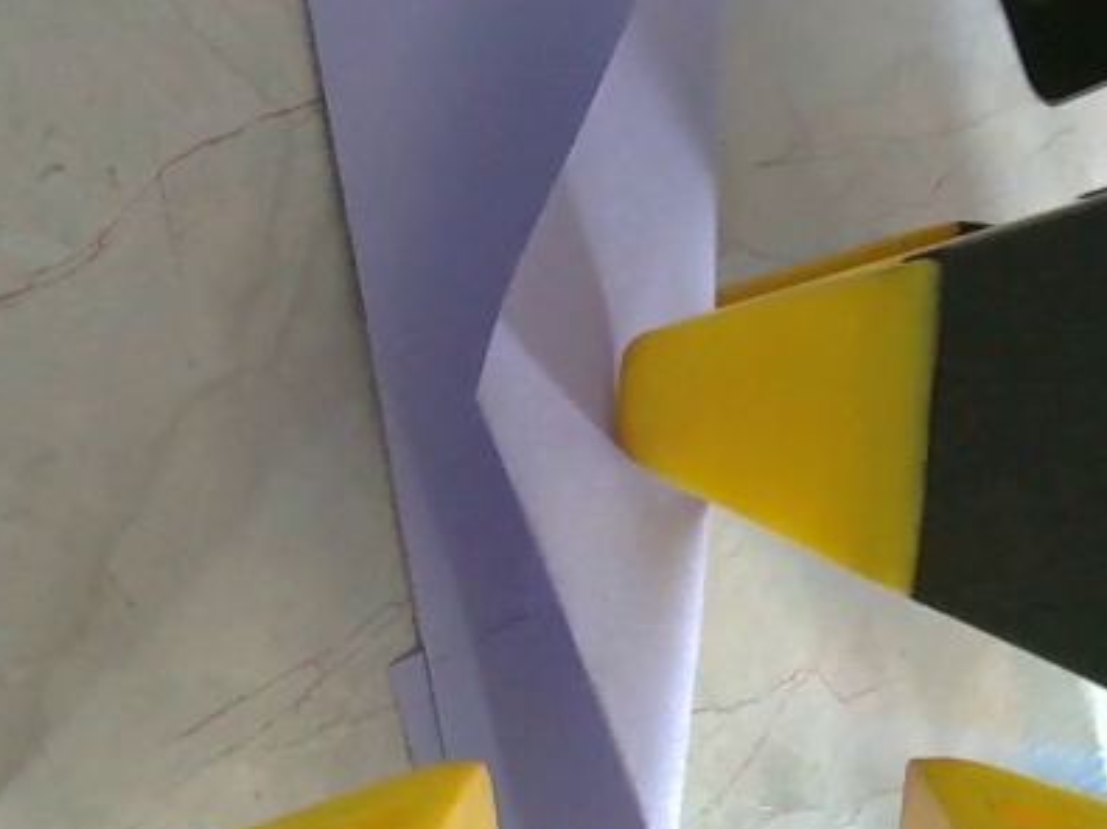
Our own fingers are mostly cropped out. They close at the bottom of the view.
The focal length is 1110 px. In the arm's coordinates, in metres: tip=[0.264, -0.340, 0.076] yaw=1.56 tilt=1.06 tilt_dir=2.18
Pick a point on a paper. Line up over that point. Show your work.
Paper: pixel (508, 35)
Spot straight below the gripper: (287, 740)
Offset right in the picture ~ 0.029 m
Offset up in the picture ~ 0.091 m
Picture right, in the arm's axes = (cos(yaw), sin(yaw)) = (cos(1.56), sin(1.56)) = (0.011, 1.000)
Picture up, in the arm's axes = (-sin(yaw), cos(yaw)) = (-1.000, 0.011)
Move = offset right * picture right + offset up * picture up = 0.029 * (0.011, 1.000) + 0.091 * (-1.000, 0.011) = (-0.091, 0.030) m
Target = tip + move = (0.264, -0.340) + (-0.091, 0.030) = (0.173, -0.310) m
Distance to move = sqrt((-0.091)**2 + 0.030**2) = 0.096 m
Lined up already (within 0.02 m)? 0.096 >= 0.02, so no
